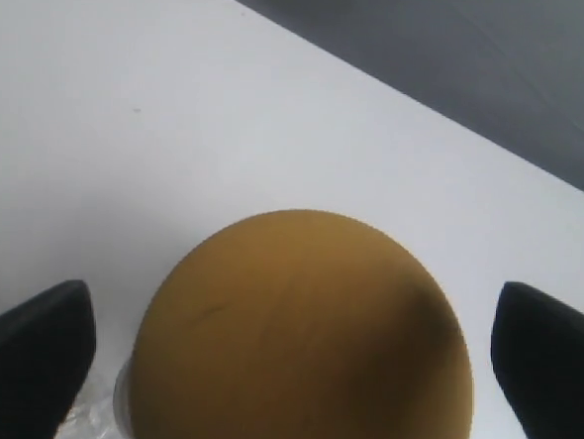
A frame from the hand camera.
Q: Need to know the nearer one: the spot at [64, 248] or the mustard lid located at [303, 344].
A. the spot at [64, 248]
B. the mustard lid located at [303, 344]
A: B
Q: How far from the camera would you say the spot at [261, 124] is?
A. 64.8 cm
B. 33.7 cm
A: B
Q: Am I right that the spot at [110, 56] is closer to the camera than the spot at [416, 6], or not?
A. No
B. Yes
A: B
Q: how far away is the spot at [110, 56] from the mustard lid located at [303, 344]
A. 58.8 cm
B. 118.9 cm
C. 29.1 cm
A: C
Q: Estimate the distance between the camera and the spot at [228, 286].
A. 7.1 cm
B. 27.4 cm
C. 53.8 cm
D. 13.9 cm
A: D
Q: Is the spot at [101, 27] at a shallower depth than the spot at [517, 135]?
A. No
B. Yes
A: B
